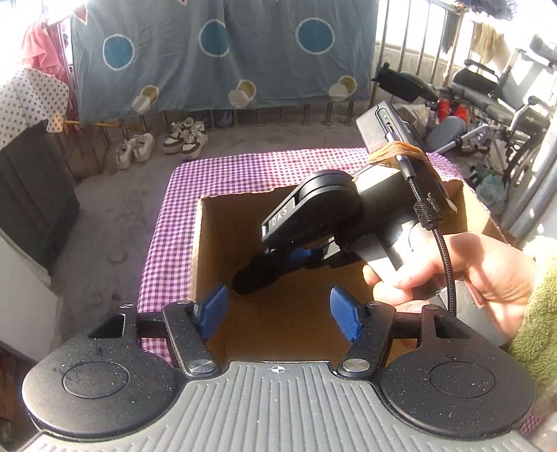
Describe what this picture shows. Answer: A hand holds a black power tool with a cord over an open cardboard box on a checkered cloth, with a black gripper in the foreground and shoes, a hanging curtain and exercise equipment behind.
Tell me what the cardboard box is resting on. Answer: The cardboard box is on a pink-and-white checkered cloth.
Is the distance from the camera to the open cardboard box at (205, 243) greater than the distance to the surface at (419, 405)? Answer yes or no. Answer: Yes.
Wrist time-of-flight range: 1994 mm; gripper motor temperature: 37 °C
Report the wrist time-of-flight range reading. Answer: 1994 mm
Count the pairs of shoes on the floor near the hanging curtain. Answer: There are two pairs of shoes.
